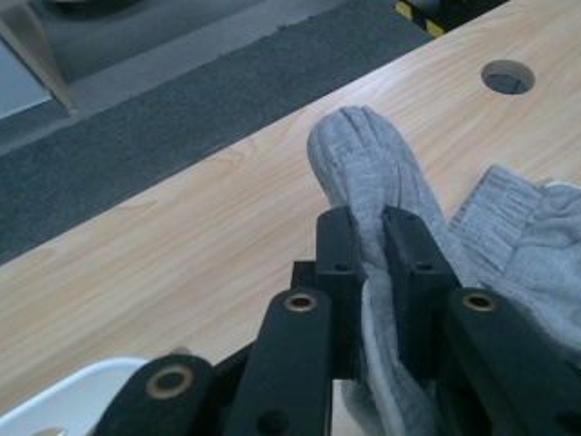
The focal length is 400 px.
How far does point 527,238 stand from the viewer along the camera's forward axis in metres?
0.240

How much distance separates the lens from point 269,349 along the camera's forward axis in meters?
0.061

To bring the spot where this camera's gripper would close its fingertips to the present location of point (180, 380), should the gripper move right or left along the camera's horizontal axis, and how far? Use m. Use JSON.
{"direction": "left", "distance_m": 0.036}

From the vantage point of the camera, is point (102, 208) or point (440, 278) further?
point (102, 208)

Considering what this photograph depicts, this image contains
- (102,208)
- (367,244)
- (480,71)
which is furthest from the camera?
(102,208)

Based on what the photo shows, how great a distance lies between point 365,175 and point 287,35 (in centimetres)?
139.7

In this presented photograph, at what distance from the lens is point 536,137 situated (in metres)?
0.315

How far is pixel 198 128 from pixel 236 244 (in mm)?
984

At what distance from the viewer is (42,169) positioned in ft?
4.007

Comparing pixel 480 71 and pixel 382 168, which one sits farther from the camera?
pixel 480 71

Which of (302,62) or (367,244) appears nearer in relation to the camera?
(367,244)

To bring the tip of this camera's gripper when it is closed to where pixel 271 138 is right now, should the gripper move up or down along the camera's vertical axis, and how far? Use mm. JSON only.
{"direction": "up", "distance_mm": 78}

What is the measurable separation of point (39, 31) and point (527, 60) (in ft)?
5.523

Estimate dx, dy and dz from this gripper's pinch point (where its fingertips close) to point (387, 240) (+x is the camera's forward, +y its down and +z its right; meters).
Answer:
(-0.016, -0.002, 0.004)

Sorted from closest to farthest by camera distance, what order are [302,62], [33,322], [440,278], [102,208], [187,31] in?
[440,278], [33,322], [102,208], [302,62], [187,31]

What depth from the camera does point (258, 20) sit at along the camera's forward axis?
1.448 metres

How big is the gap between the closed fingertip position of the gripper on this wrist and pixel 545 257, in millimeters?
180

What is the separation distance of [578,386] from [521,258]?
20.9 cm

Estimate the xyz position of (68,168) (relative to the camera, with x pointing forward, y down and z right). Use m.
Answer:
(1.210, -0.146, -0.647)

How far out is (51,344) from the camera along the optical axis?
287 millimetres

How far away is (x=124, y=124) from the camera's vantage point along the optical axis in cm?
127.0

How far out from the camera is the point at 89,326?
0.952 feet

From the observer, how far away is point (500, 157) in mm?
311

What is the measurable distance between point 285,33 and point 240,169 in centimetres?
121.0

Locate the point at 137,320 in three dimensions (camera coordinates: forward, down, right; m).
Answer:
(0.287, 0.072, -0.107)

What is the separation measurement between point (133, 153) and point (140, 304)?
3.299 feet

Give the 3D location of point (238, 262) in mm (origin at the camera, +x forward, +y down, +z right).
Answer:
(298, 33, -38)
